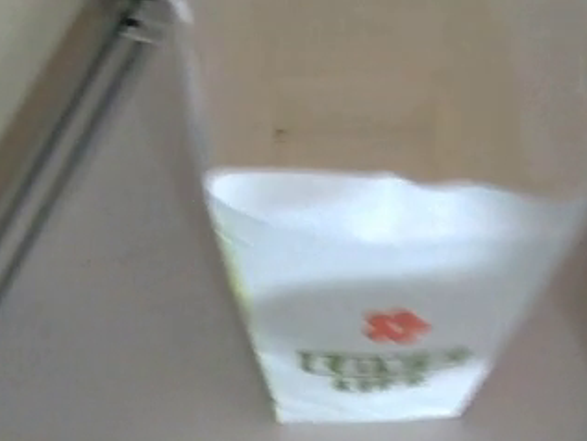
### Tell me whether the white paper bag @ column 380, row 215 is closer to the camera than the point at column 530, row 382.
yes

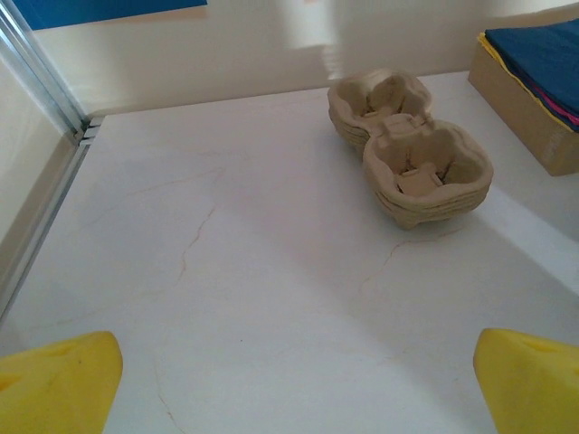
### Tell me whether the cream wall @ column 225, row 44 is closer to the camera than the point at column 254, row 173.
no

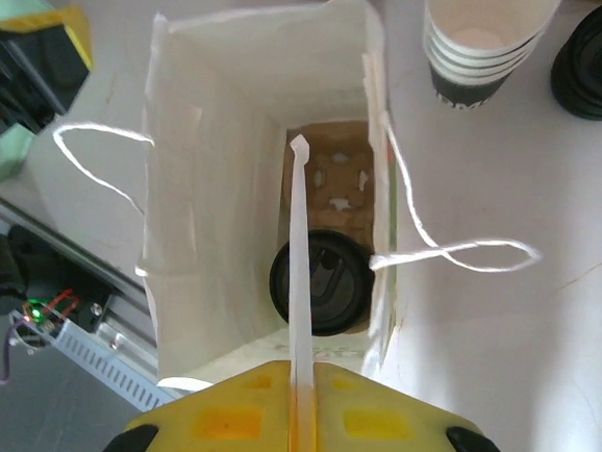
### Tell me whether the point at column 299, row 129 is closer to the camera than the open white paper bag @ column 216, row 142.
no

